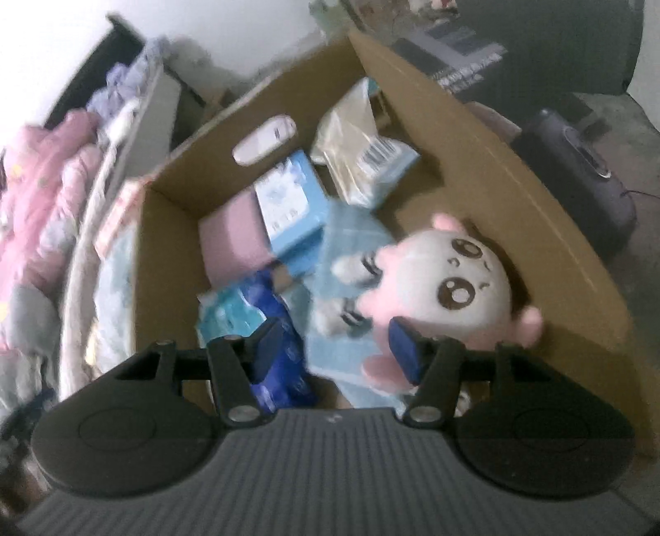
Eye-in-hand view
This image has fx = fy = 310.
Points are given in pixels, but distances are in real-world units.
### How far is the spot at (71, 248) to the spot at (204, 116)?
~980mm

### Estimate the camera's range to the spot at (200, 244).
~340mm

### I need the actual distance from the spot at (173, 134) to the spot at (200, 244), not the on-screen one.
~1179mm

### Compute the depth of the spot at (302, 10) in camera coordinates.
~1318mm

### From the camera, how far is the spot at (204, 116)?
~1332mm

